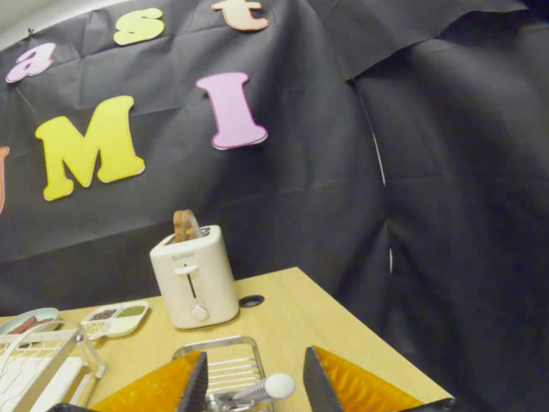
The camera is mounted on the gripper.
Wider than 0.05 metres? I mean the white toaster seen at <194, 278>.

Yes.

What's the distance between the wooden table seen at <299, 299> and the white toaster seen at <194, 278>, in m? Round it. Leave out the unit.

0.18

